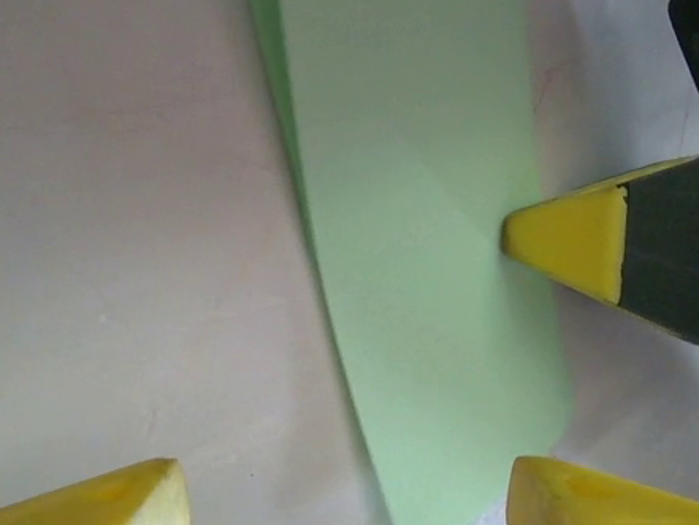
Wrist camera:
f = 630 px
- So how far away from us is the point at (639, 184) in this picture (cm)?
= 18.1
- How far away does the point at (531, 519) sit from the point where this was shot (cm)?
= 8.4
- Distance of the point at (40, 84) from the lens (cm)?
= 12.0
- distance from the point at (116, 405) to the point at (214, 213) (cm)?
= 4.8
